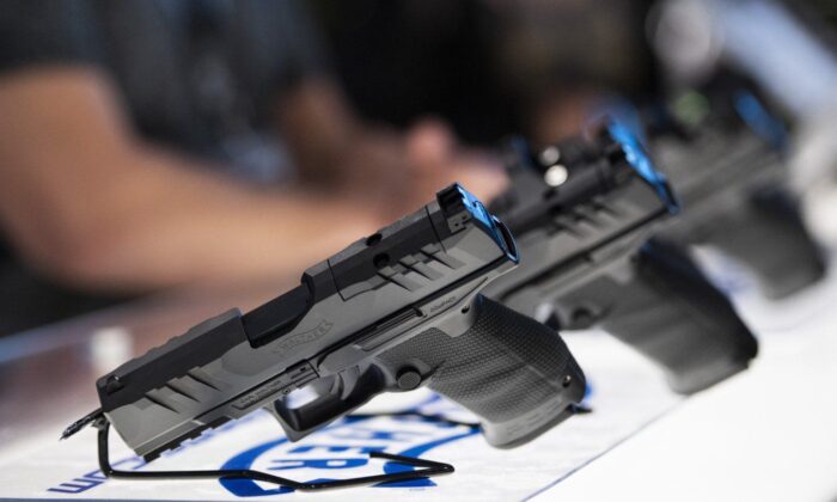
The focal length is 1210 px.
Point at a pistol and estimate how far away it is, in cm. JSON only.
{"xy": [361, 342], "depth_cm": 51.0}
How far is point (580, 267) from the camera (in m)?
0.622
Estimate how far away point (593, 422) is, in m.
0.575
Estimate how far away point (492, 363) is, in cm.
52.9
